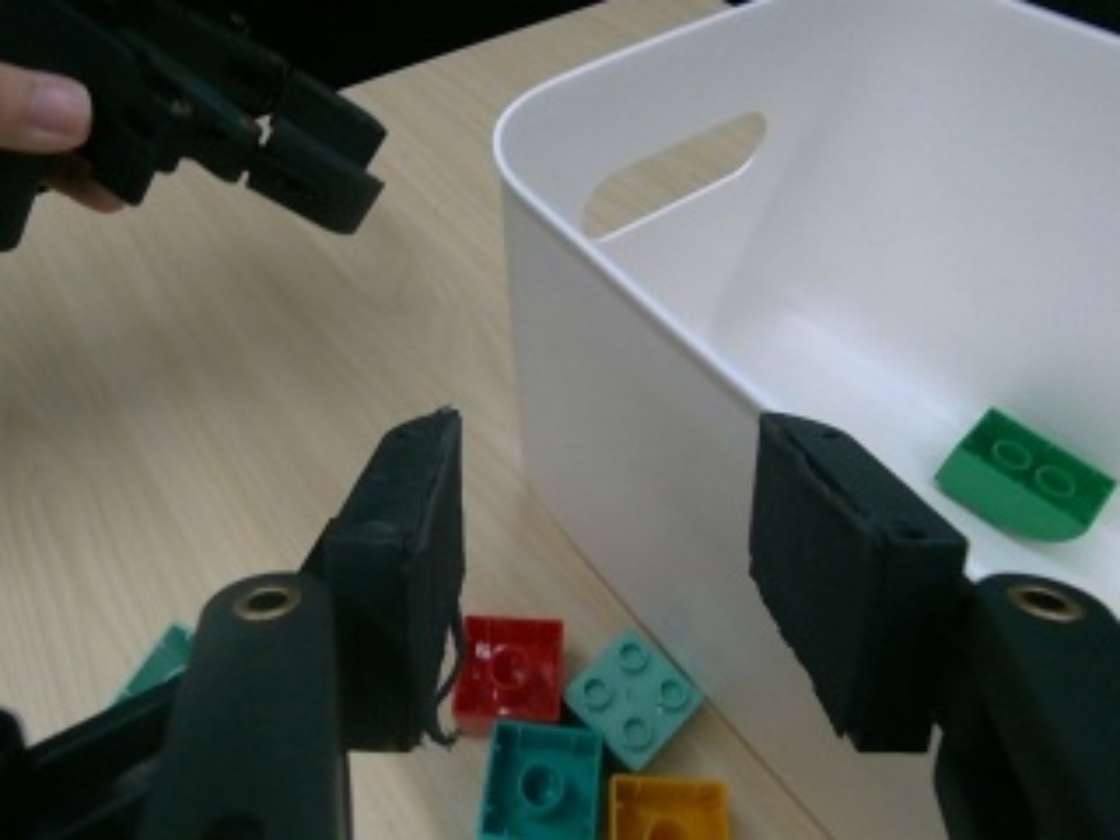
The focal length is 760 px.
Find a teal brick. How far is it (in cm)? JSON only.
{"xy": [635, 694], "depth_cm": 22.8}
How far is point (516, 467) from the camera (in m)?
0.303
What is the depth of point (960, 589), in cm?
7.0
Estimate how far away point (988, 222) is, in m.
0.266
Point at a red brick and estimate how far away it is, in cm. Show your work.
Position in the image: (505, 670)
Edges: (460, 675), (561, 675)
Size in the image = 561 - 460 = 101 px
Physical size ≈ 3.1 cm
Depth = focal length × physical size / size in the image = 760 × 3.1 / 101 = 23.3 cm
